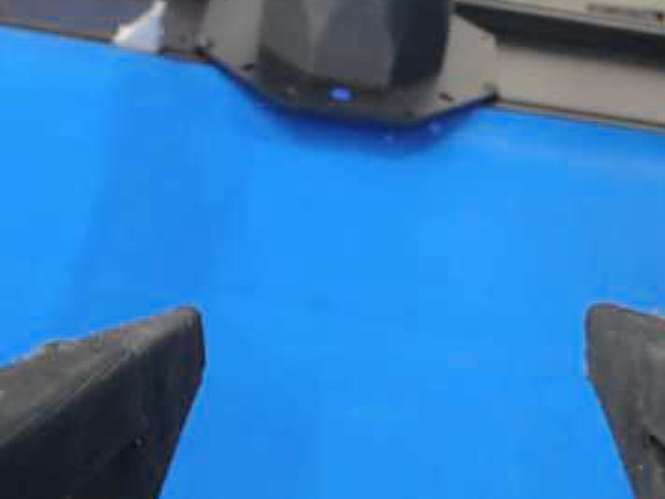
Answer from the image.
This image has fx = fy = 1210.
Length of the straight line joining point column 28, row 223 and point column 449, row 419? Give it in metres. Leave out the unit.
0.241
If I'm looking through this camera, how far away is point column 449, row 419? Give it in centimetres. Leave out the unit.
56.3
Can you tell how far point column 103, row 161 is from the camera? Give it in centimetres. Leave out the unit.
69.1
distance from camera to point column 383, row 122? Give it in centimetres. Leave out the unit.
74.0
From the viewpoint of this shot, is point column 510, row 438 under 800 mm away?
Yep
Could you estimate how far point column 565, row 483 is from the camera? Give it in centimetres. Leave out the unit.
53.9
